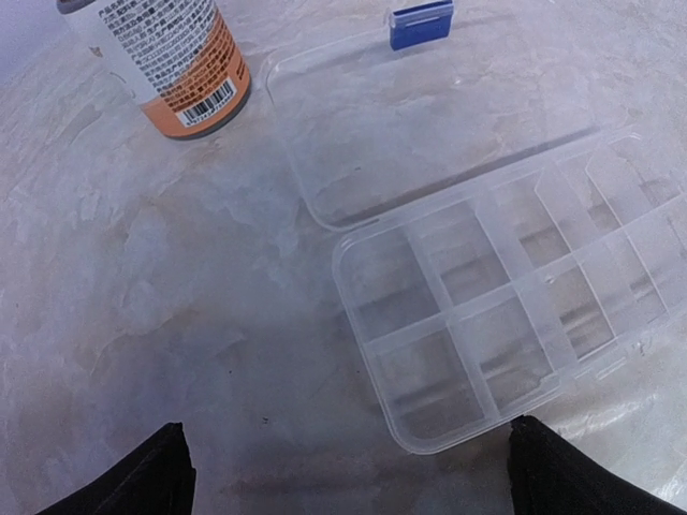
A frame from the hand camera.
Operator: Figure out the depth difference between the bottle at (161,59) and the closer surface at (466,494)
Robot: ~2.1 cm
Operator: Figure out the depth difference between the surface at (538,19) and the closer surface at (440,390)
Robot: ~4.9 cm
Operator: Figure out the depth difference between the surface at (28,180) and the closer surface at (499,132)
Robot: ~5.3 cm
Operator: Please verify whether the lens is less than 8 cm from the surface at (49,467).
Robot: no
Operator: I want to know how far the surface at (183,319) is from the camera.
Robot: ~13.0 cm
